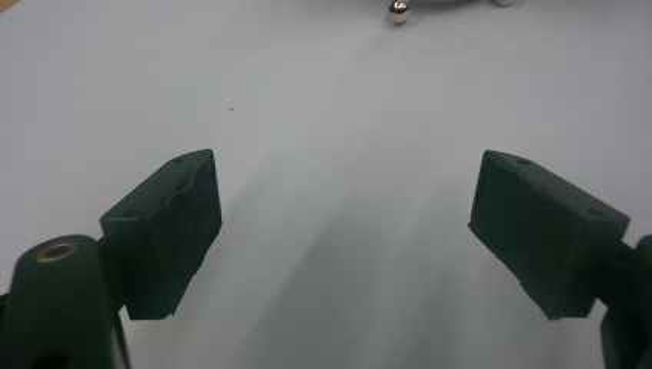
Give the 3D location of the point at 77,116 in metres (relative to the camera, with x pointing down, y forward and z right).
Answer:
(-0.039, 0.189, -0.141)

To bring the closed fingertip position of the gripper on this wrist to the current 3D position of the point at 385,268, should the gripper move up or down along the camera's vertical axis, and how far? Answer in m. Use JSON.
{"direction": "down", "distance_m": 0.023}

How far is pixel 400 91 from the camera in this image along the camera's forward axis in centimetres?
16.0

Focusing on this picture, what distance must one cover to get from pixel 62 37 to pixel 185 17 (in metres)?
0.096

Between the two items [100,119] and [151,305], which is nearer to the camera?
[151,305]

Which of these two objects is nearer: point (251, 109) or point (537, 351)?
point (537, 351)

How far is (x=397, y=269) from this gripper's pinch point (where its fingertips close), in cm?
2.8

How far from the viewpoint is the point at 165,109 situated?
0.180 meters

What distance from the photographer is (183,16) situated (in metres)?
0.226

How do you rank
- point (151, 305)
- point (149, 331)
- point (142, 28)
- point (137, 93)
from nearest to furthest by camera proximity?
point (151, 305)
point (149, 331)
point (137, 93)
point (142, 28)

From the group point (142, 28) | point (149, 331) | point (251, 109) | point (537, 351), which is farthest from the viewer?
point (142, 28)

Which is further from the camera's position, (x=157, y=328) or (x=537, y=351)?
(x=157, y=328)

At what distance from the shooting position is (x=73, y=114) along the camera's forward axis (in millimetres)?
190

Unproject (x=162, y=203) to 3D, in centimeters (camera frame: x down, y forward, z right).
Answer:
(0.4, 7.0, -3.4)

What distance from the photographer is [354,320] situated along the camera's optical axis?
11.0 centimetres

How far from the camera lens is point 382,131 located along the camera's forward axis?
0.149 m

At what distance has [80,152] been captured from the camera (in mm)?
173

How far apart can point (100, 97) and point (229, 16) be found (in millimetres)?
94

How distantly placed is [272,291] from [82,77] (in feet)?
0.632

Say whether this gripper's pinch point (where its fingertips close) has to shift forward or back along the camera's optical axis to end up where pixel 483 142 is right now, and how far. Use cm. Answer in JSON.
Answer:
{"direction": "forward", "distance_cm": 2.6}

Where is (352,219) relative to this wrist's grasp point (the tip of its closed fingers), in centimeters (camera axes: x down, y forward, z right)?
(0.7, 1.7, 0.0)

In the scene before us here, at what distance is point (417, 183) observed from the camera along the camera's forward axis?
0.133 m

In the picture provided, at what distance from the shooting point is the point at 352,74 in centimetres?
17.1

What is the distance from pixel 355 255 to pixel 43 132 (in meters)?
0.189

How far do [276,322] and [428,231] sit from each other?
6.3 centimetres

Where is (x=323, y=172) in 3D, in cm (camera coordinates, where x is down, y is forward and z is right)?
(-0.5, 14.3, 0.0)

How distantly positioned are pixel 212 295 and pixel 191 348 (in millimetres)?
18
